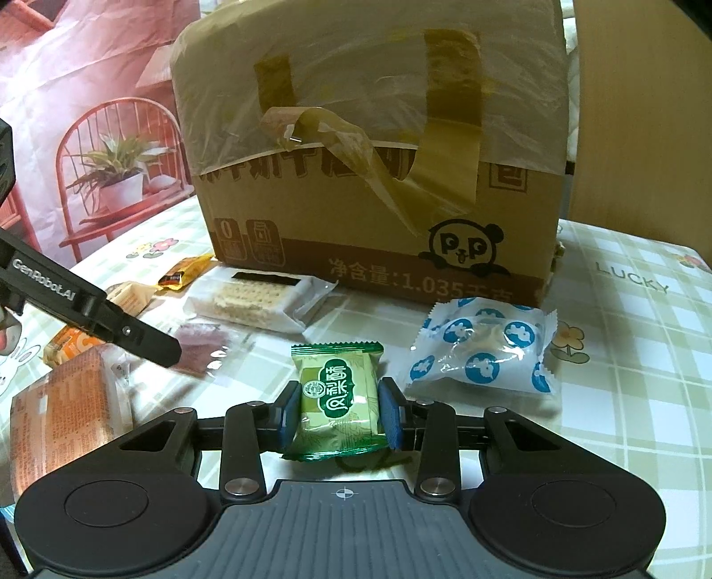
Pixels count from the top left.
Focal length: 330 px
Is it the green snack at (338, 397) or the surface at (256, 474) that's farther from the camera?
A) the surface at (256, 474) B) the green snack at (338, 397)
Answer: B)
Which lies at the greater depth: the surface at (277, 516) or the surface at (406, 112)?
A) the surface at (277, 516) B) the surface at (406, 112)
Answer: B)
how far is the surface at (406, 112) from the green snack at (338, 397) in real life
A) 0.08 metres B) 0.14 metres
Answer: B)
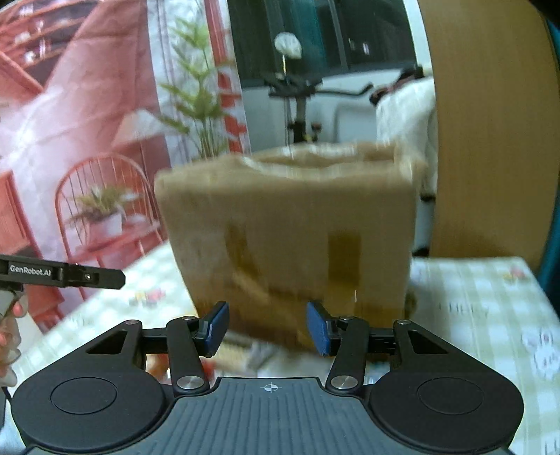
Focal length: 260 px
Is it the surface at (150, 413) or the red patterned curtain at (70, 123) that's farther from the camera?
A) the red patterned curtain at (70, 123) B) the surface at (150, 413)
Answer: A)
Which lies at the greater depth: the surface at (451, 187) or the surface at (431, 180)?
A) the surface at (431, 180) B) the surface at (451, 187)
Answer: A)
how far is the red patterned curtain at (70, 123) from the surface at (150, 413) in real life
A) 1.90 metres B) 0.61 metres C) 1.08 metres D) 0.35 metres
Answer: C)
